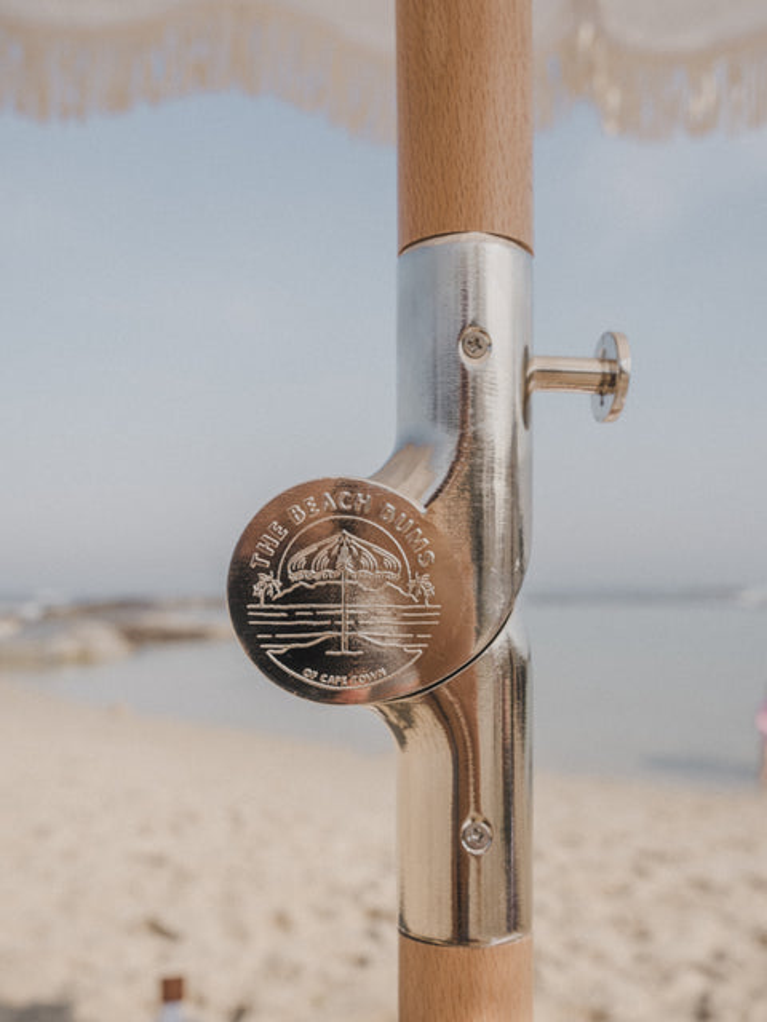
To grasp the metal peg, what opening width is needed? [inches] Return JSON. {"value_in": 0.9}
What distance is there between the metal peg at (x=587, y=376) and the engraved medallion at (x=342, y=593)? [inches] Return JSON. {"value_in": 3.8}
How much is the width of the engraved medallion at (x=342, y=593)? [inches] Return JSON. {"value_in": 2.3}
